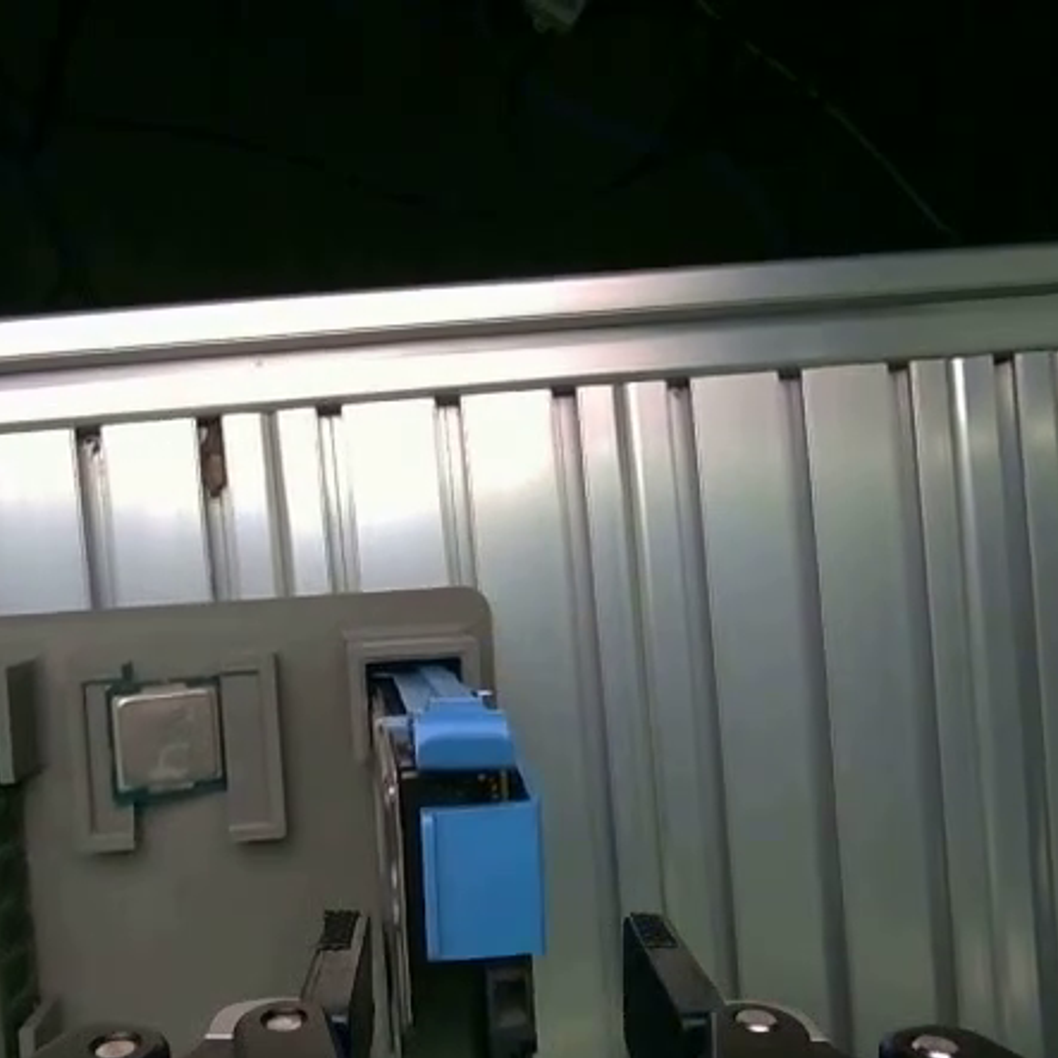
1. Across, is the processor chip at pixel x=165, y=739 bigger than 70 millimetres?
No
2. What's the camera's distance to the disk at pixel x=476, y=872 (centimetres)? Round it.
Roughly 16 centimetres
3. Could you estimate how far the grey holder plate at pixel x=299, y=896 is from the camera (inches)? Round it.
Roughly 12 inches
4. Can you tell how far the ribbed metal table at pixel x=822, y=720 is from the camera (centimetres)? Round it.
Roughly 33 centimetres
